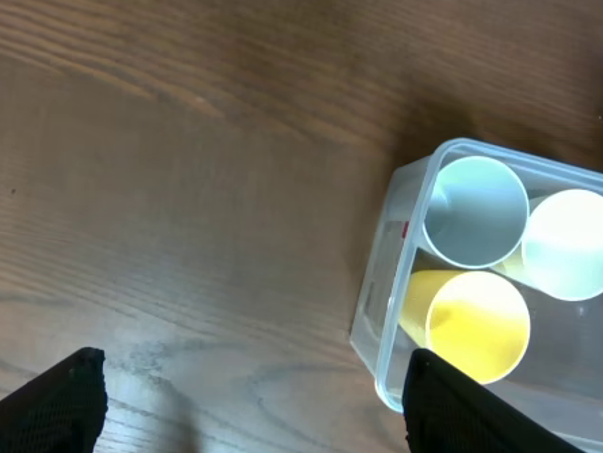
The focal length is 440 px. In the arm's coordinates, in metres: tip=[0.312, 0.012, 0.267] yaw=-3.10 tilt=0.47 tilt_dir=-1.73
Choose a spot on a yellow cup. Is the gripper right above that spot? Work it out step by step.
Yellow cup: pixel (466, 319)
Going straight down, the gripper lands at: (213, 256)
Offset right in the picture ~ 0.187 m
Offset up in the picture ~ -0.041 m
Picture right, in the arm's axes = (cos(yaw), sin(yaw)) = (cos(-3.10), sin(-3.10)) = (-0.999, -0.042)
Picture up, in the arm's axes = (-sin(yaw), cos(yaw)) = (0.042, -0.999)
Move = offset right * picture right + offset up * picture up = 0.187 * (-0.999, -0.042) + (-0.041) * (0.042, -0.999) = (-0.189, 0.033) m
Goal = tip + move = (0.312, 0.012) + (-0.189, 0.033) = (0.123, 0.045) m
Distance to move = sqrt((-0.189)**2 + 0.033**2) = 0.192 m
Lined up (within 0.02 m)? 0.192 >= 0.02, so no
